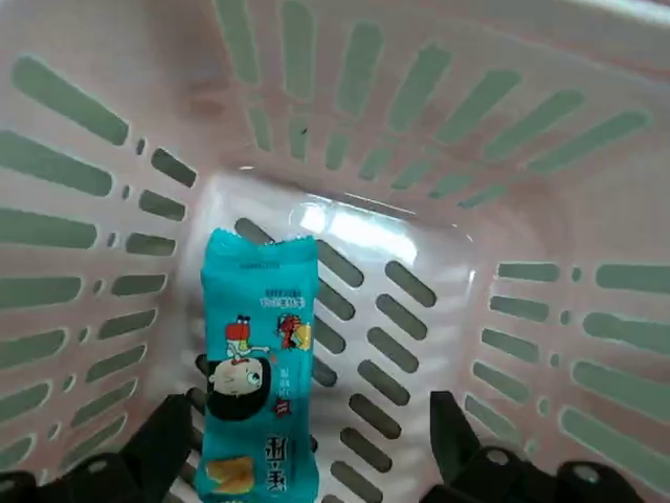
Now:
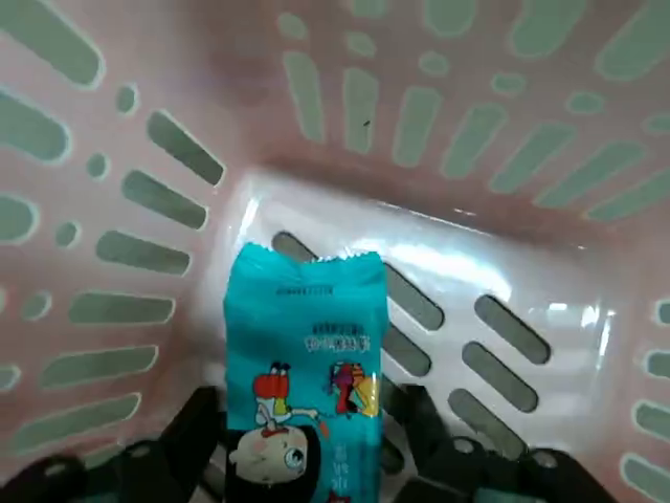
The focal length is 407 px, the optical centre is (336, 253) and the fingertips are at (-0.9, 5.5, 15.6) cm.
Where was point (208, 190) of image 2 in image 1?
[186, 191]
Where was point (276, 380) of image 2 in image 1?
[240, 328]
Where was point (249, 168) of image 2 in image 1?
[215, 171]
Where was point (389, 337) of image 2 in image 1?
[325, 293]
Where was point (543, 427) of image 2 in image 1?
[430, 348]
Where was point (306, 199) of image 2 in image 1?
[260, 193]
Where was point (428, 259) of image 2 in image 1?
[352, 236]
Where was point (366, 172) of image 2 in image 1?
[305, 174]
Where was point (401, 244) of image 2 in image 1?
[332, 226]
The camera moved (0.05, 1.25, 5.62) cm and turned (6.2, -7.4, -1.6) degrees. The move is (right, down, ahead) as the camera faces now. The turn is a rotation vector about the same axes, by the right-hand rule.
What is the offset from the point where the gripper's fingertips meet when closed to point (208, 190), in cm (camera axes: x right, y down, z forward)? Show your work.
Match in image 1: (186, 191)
Lens distortion: small
Corrected for the turn = (186, 191) rotated by (-6.2, 7.4, 1.6) degrees = (246, 234)
Parallax in y = 234 − 190 = 44 px
Pixels from centre = 234 − 253 = -19 px
Depth = (focal length × move down − pixels from centre × move ahead) ÷ parallax = (407 × 1.25 − (-19) × 5.62) ÷ 44 = (508.75 − (-106.78)) ÷ 44 = 615.53 ÷ 44 = 14.0 cm
Right of the camera = (x − centre x) × depth ÷ focal length = (208 − 336) × 14.0 ÷ 407 = -4.4 cm
Down from the camera = (y − centre y) × depth ÷ focal length = (190 − 253) × 14.0 ÷ 407 = -2.2 cm
From the fingertips = (right, down, depth) − fingertips = (-4.4, -2.2, 14.0) − (-0.9, 5.5, 15.6) = (-3.5, -7.7, -1.6) cm
If I closed now, would that point be between the fingertips? no
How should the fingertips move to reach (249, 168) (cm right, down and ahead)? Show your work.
Match in image 1: (215, 171)
Lens distortion: small
Corrected for the turn = (215, 171) rotated by (-6.2, 7.4, 1.6) degrees = (273, 215)
Parallax in y = 215 − 168 = 47 px
Pixels from centre = 215 − 253 = -38 px
Depth = (focal length × move down − pixels from centre × move ahead) ÷ parallax = (407 × 1.25 − (-38) × 5.62) ÷ 47 = (508.75 − (-213.56)) ÷ 47 = 722.31 ÷ 47 = 15.4 cm
Right of the camera = (x − centre x) × depth ÷ focal length = (249 − 336) × 15.4 ÷ 407 = -3.3 cm
Down from the camera = (y − centre y) × depth ÷ focal length = (168 − 253) × 15.4 ÷ 407 = -3.2 cm
From the fingertips = (right, down, depth) − fingertips = (-3.3, -3.2, 15.4) − (-0.9, 5.5, 15.6) = (-2.4, -8.7, -0.2) cm
If I closed now, would that point be between the fingertips? no
